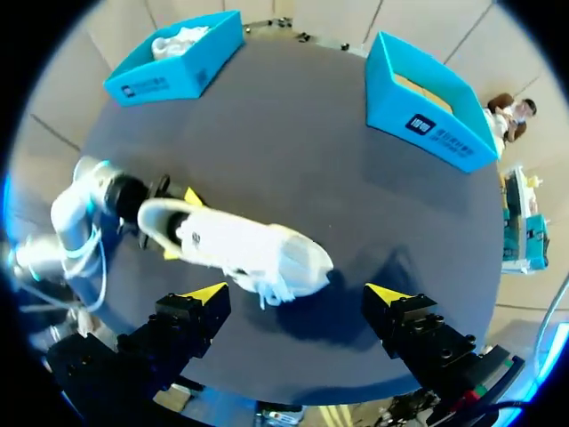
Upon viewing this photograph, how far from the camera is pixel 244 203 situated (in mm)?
316

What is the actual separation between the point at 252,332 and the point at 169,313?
270 millimetres

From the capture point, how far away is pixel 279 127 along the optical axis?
1.130 ft

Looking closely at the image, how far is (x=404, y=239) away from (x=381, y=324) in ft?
0.973

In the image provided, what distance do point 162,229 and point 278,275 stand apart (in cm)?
18.4

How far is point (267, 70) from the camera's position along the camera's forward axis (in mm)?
372

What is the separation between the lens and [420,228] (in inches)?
13.23

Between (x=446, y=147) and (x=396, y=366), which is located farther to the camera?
(x=446, y=147)

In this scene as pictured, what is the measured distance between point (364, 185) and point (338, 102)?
0.211 m

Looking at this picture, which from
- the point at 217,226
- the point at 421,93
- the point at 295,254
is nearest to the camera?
the point at 217,226

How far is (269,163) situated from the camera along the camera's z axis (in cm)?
33.1

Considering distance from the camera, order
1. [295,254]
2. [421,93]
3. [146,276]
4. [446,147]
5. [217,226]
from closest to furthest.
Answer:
1. [217,226]
2. [295,254]
3. [146,276]
4. [446,147]
5. [421,93]

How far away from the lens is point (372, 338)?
0.294 m

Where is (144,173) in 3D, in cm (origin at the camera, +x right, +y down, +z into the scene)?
(-34.4, -10.1, 30.9)

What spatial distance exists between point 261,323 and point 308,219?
20.2 centimetres

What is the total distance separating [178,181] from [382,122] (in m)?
0.442

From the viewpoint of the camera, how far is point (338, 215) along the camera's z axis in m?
0.325

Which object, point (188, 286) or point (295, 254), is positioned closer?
point (295, 254)

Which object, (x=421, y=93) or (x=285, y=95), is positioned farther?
(x=421, y=93)

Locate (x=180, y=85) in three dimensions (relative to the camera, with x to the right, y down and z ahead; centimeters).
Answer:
(-27.7, -31.7, 29.6)

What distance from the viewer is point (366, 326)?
0.298m

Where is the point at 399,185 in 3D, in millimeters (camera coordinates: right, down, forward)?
(214, -70, 346)

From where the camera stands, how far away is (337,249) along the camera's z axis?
316mm
